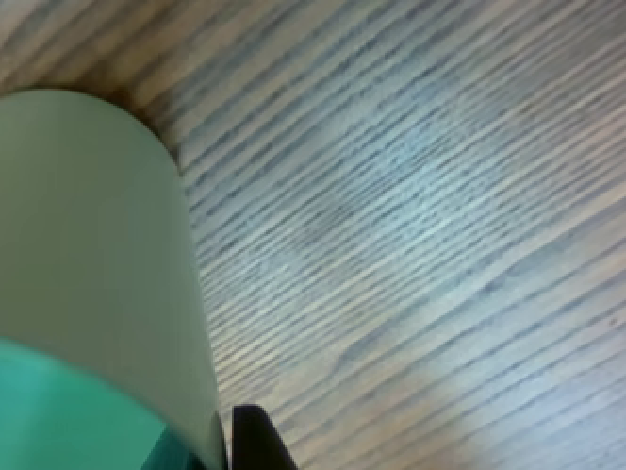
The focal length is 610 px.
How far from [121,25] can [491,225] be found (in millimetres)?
106

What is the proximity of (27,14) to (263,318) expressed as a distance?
0.10 meters

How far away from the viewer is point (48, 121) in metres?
0.11

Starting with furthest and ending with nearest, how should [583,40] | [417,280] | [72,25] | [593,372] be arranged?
[593,372]
[417,280]
[583,40]
[72,25]

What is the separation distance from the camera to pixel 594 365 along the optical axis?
20.8 centimetres

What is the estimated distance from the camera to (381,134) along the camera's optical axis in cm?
14.8

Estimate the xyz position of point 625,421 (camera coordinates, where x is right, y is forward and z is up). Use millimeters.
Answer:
(104, 227, -63)

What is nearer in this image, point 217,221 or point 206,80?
point 206,80

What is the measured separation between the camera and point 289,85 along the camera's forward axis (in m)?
0.14

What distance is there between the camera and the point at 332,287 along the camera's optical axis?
0.17 m

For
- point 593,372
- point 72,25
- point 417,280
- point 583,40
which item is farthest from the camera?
point 593,372

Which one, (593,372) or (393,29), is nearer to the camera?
(393,29)

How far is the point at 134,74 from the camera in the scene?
12.9 cm

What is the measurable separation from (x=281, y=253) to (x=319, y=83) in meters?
0.05

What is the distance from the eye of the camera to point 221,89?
0.441 ft

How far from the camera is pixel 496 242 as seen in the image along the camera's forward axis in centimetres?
17.2

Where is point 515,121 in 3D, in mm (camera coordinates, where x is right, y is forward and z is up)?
(47, 152, 27)

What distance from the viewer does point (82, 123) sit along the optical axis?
0.384 feet

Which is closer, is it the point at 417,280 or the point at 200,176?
the point at 200,176

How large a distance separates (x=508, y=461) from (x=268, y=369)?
10.1 centimetres

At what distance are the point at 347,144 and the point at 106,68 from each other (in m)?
0.06

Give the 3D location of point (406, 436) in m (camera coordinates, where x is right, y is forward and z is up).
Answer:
(0.030, 0.216, -0.068)
